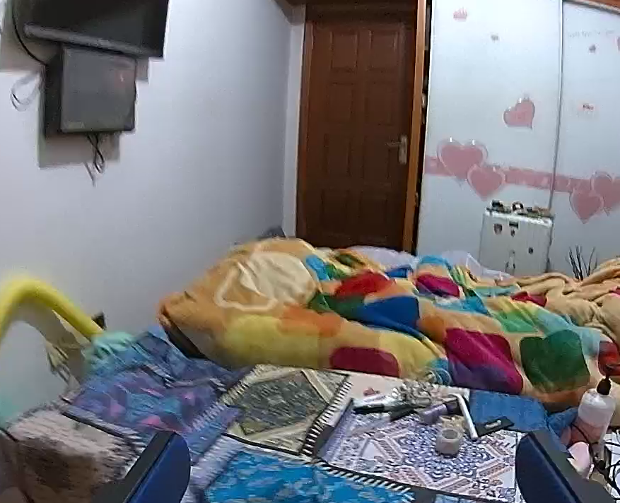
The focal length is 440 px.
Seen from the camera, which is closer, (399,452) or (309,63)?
(399,452)

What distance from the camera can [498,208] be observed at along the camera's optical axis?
2079 mm

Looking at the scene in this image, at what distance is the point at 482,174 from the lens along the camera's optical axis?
2.31 metres

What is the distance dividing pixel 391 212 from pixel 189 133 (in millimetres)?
1626

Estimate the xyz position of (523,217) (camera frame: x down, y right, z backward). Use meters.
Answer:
(-0.193, 1.039, -1.956)

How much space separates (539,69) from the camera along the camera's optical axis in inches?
82.24

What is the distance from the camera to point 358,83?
2.99 meters

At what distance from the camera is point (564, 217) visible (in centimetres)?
221.3

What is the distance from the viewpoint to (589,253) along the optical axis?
86.42 inches

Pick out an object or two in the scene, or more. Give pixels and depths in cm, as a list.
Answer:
- white bottle [594, 410]: 61.1 cm

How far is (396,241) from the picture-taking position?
10.246 ft

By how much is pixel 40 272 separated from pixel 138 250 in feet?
1.78

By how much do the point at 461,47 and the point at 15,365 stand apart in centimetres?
255.8

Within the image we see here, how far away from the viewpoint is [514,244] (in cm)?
198.0

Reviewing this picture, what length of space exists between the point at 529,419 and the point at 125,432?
2.040 ft

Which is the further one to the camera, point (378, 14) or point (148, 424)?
point (378, 14)

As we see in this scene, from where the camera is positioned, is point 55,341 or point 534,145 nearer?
point 55,341

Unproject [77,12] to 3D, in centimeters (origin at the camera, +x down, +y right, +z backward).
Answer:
(-78.7, -74.7, -108.7)
